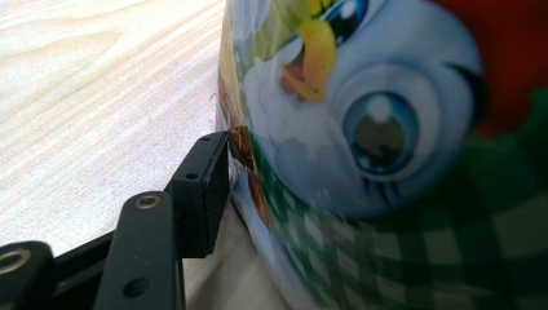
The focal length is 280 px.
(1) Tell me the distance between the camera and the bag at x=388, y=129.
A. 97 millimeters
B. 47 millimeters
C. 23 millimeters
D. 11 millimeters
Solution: B
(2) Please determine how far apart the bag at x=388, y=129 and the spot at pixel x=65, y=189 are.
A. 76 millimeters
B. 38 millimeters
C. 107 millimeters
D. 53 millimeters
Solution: C
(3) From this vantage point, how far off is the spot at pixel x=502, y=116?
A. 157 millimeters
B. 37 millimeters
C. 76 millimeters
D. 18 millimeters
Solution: B
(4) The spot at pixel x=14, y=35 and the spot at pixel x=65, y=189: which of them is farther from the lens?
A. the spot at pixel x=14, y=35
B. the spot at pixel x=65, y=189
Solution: A
